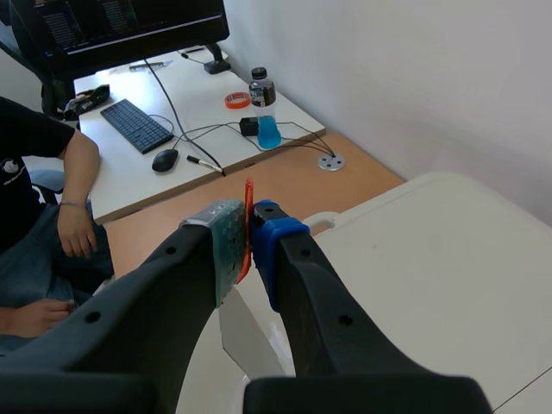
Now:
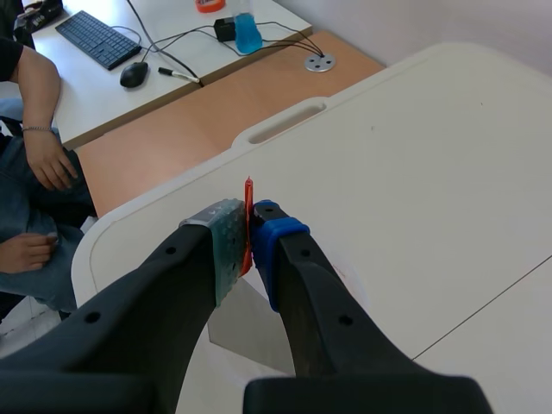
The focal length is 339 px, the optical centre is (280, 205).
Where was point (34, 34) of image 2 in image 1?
[81, 116]
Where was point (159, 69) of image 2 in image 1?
[188, 157]
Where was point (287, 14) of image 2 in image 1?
[304, 116]
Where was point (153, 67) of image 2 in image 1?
[183, 155]
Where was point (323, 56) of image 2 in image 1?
[334, 156]
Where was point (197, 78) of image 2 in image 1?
[220, 168]
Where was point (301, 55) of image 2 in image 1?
[315, 154]
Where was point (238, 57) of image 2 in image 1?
[258, 151]
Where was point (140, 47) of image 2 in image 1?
[172, 136]
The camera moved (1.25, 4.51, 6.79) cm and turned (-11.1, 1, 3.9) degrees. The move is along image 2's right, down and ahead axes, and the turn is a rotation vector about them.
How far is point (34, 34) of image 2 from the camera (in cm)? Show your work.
In image 1: (81, 116)
Lens distortion: too large to triangulate
Depth ≈ 111.5 cm
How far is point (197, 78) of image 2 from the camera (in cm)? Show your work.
In image 1: (220, 168)
Lens distortion: small
Corrected for the turn = (220, 168) rotated by (11.1, -1, -3.9) degrees = (207, 104)
Disparity in y = 104 − 78 = 26 px
Pixels from centre = 104 − 205 = -101 px
Depth = (focal length × move down − pixels from centre × move ahead) ÷ disparity = (339 × 4.51 − (-101) × 6.79) ÷ 26 = (1528.89 − (-685.79)) ÷ 26 = 2214.68 ÷ 26 = 85.2 cm
